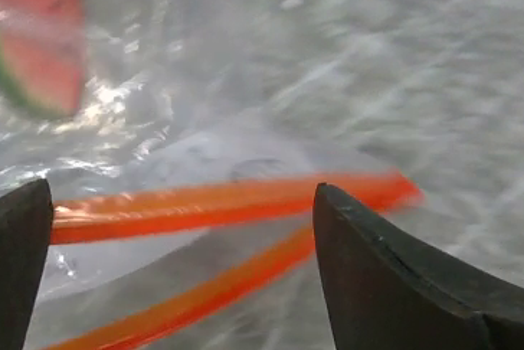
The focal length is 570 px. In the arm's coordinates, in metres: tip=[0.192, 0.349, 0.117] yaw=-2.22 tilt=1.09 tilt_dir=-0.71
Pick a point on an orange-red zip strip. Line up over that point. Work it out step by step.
Orange-red zip strip: at (205, 206)
Where the gripper would land: (163, 217)
Offset right in the image ≈ 0.018 m
Offset up in the image ≈ 0.005 m
Image right, in the arm's axes = (cos(yaw), sin(yaw)) = (cos(-2.22), sin(-2.22)) = (-0.605, -0.797)
Image up, in the arm's axes = (-sin(yaw), cos(yaw)) = (0.797, -0.605)
Move = offset right × image right + offset up × image up = 0.018 × (-0.605, -0.797) + 0.005 × (0.797, -0.605) = (-0.007, -0.017) m
Target = tip + move = (0.192, 0.349) + (-0.007, -0.017) = (0.185, 0.332) m
Distance to move = √((-0.007)² + (-0.017)²) = 0.018 m
Lined up to begin with (within 0.02 m)? 0.018 < 0.02, so yes
